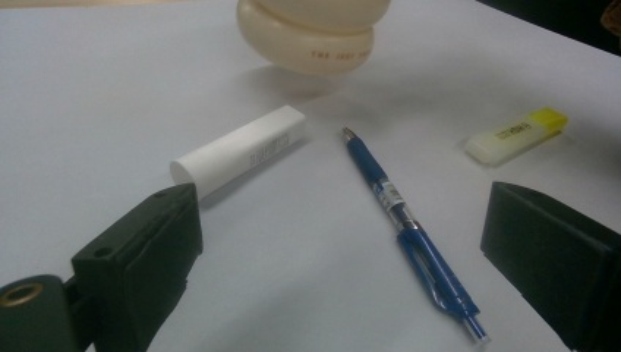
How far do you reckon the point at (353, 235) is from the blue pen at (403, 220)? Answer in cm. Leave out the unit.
2.9
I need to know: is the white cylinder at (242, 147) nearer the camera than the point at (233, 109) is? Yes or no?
yes
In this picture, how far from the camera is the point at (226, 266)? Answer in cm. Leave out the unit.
15.0
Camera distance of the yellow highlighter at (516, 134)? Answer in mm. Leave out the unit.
243
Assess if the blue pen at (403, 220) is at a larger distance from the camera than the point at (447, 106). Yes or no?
no
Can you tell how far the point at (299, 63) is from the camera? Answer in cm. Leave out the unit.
20.9
